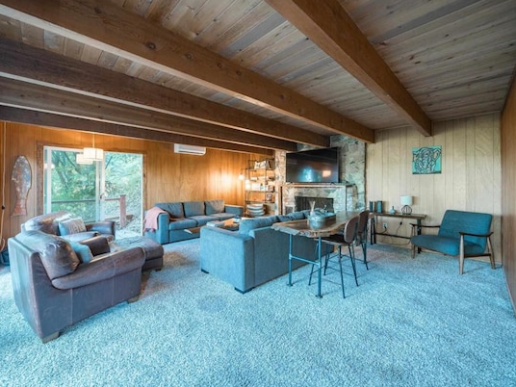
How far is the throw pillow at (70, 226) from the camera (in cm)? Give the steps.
Endpoints: (58, 229), (85, 224)
True size ≈ 38.6 cm
Size in the image = √((85 − 58)² + (229 − 224)²) = 27 px
Focal length ≈ 240 px
Distance from the camera = focal length × true size ÷ size in the image = 240 × 38.6 ÷ 27 = 343.1 cm
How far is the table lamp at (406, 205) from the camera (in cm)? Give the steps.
Endpoints: (406, 195), (406, 215)
True size ≈ 37.7 cm
Size in the image = 215 − 195 = 20 px
Distance from the camera = focal length × true size ÷ size in the image = 240 × 37.7 ÷ 20 = 452.4 cm
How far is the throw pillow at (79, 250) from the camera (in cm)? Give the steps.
Endpoints: (73, 241), (87, 263)
True size ≈ 24.5 cm
Size in the image = √((87 − 73)² + (263 − 241)²) = 26 px
Distance from the camera = focal length × true size ÷ size in the image = 240 × 24.5 ÷ 26 = 226.2 cm
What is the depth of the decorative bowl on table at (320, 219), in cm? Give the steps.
Endpoints: (308, 218), (336, 218)
True size ≈ 33.7 cm
Size in the image = 336 − 308 = 28 px
Distance from the camera = focal length × true size ÷ size in the image = 240 × 33.7 ÷ 28 = 288.9 cm
